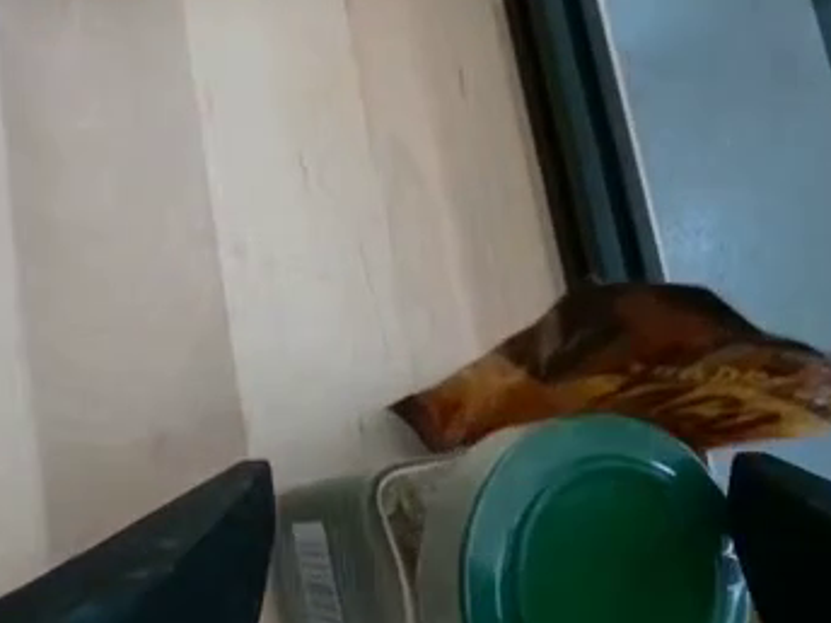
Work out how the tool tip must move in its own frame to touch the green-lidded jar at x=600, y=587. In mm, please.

12 right, 3 down and 17 back

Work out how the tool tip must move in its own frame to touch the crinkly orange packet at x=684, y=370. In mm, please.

29 right, 14 up and 12 forward

